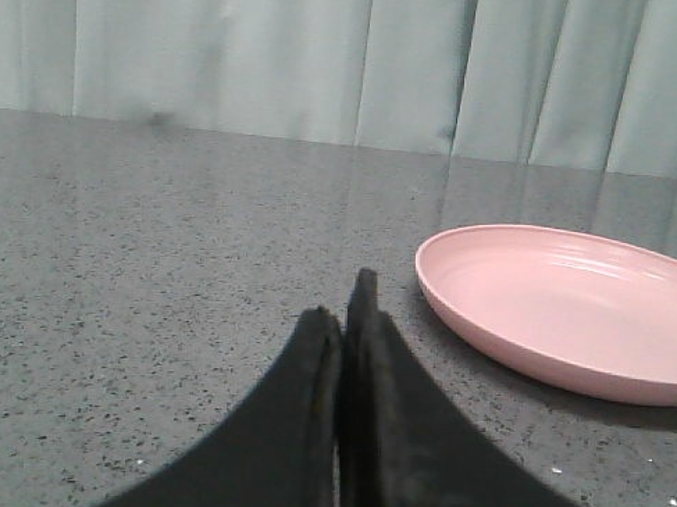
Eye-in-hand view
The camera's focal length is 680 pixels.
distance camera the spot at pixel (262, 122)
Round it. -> 0.78 meters
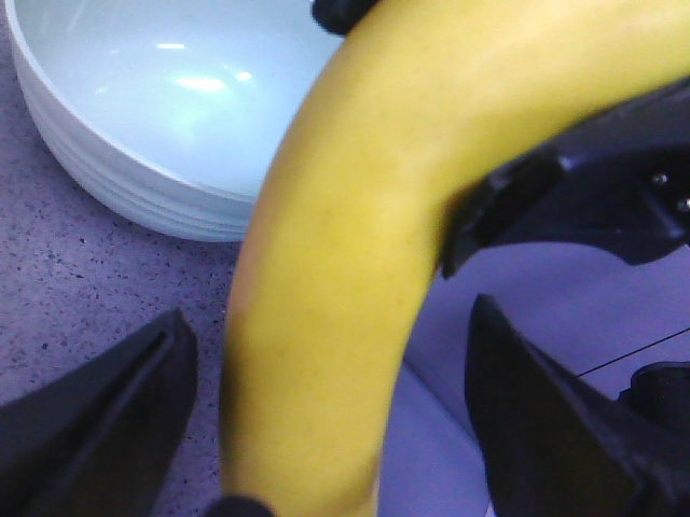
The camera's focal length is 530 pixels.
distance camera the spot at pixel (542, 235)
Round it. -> 0.10 meters
